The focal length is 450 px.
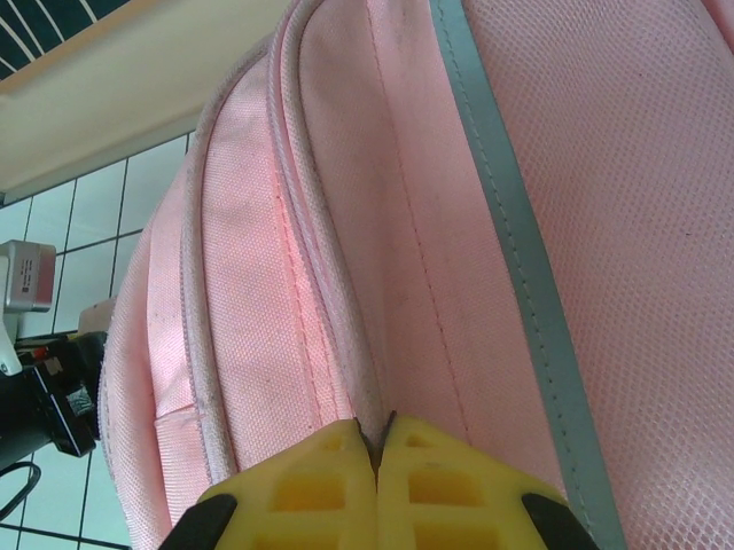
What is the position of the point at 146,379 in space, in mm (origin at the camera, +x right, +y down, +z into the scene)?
(-70, 32, 143)

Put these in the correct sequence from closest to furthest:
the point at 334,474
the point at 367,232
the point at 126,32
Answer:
the point at 334,474, the point at 367,232, the point at 126,32

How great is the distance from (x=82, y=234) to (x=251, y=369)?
0.521m

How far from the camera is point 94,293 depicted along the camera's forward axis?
496 millimetres

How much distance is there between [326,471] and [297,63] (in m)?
0.098

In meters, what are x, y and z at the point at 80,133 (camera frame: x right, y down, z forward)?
(-0.340, -0.174, 0.533)

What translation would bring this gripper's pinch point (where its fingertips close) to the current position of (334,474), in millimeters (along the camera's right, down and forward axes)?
(-7, -4, -24)

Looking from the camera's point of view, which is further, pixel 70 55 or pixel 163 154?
pixel 163 154

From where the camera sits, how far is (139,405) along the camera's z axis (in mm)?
140

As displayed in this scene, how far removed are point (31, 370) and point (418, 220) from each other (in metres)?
0.256

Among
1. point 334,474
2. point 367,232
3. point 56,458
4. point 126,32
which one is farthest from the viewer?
point 56,458

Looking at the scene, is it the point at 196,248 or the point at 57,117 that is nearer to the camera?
the point at 196,248

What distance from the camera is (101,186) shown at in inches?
21.09

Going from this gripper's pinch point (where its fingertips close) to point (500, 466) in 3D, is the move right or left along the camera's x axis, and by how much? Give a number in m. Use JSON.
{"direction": "right", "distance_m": 0.019}

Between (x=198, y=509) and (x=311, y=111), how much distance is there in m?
0.091

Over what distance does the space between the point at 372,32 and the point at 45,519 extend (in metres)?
0.550

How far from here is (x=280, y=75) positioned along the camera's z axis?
0.114 m

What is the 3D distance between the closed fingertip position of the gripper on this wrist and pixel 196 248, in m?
0.079

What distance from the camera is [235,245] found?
5.12 inches

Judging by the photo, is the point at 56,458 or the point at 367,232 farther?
the point at 56,458

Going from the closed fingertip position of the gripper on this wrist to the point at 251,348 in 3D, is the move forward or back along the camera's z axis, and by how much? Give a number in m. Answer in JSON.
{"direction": "forward", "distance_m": 0.027}

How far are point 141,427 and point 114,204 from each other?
0.458m

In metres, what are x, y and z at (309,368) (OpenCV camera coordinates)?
(-0.014, 0.022, 0.113)

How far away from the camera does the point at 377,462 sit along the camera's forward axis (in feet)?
0.240

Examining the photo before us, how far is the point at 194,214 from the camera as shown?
0.136m

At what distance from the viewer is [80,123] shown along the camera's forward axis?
515mm

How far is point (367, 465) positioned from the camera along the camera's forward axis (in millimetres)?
70
